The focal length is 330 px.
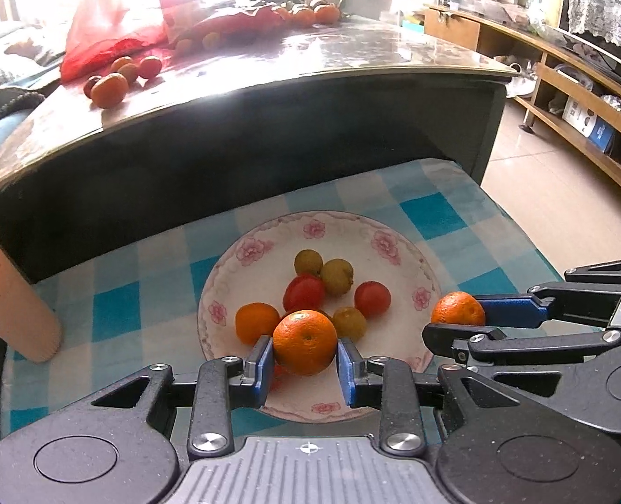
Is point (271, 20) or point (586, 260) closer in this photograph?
point (271, 20)

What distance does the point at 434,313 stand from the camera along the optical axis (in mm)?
177

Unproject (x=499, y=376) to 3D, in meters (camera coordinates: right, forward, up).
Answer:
(0.068, 0.099, -0.044)

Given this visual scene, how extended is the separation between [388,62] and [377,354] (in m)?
0.268

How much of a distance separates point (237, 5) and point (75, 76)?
1.151ft

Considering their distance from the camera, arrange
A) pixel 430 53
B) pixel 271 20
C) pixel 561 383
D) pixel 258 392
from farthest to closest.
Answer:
pixel 271 20, pixel 430 53, pixel 258 392, pixel 561 383

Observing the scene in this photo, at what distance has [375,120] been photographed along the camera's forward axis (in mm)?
318

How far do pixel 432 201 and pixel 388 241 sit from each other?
10.8 centimetres

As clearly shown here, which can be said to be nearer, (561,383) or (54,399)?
(561,383)

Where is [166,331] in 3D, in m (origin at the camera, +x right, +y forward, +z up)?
(-0.125, 0.262, -0.068)

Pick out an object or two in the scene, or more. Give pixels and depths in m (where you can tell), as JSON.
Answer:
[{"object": "wooden shelf", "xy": [595, 104]}, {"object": "dark glossy table", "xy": [353, 59], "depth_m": 0.285}, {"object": "red plastic bag", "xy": [102, 28], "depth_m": 0.439}, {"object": "small orange", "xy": [304, 343], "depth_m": 0.141}]

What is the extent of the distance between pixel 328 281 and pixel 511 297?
140 millimetres

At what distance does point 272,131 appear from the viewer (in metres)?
0.289

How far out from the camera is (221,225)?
33.2cm

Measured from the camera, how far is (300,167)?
1.094ft

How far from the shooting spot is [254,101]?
0.843 feet

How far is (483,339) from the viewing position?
12.5 centimetres

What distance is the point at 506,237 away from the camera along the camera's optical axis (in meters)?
0.309
